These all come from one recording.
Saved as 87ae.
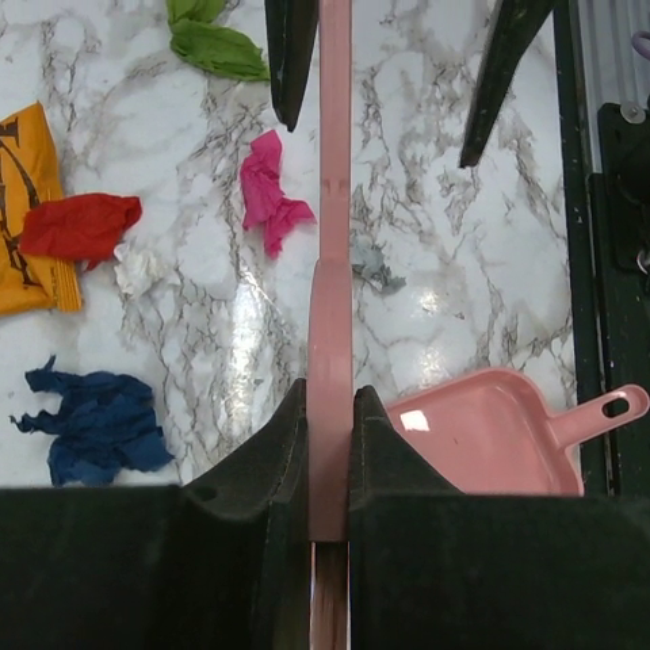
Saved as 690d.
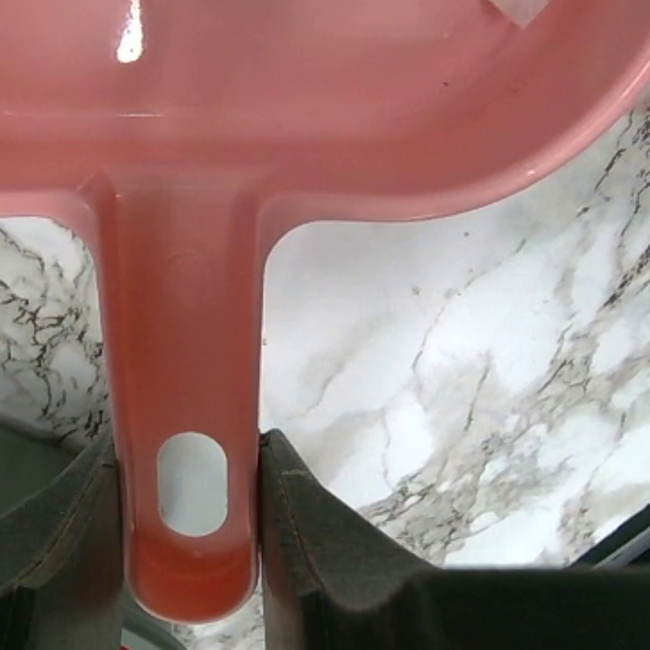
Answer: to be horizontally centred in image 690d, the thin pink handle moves right.
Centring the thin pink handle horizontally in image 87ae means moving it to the left.
